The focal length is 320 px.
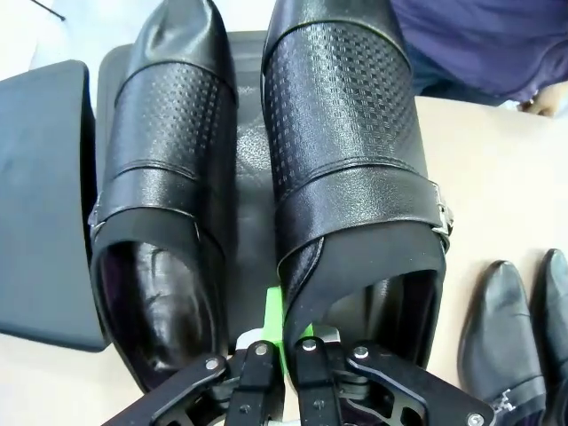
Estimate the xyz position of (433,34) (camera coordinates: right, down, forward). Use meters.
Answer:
(0.167, -0.213, 0.302)

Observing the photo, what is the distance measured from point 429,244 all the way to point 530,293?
376 mm

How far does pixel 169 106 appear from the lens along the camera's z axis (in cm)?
16.1

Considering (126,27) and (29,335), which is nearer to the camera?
(29,335)

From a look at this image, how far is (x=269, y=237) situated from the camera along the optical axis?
0.230m

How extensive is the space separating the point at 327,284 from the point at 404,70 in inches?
3.50

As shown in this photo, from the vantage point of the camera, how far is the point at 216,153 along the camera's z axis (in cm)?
17.0

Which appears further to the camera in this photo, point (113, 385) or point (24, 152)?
point (113, 385)

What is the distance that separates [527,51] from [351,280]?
38.8 cm

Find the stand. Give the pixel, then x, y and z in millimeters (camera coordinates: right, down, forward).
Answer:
(44,204), at (-201, -12, 212)

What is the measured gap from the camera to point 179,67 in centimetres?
16.8

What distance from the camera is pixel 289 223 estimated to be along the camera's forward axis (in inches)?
3.95

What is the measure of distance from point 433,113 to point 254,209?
0.842 feet

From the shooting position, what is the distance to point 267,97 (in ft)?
0.391

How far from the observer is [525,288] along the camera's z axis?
1.084 ft

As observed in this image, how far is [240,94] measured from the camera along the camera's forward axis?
0.710 feet

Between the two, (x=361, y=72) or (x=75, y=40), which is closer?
(x=361, y=72)

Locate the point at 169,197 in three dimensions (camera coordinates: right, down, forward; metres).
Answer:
(-0.055, -0.010, 0.143)
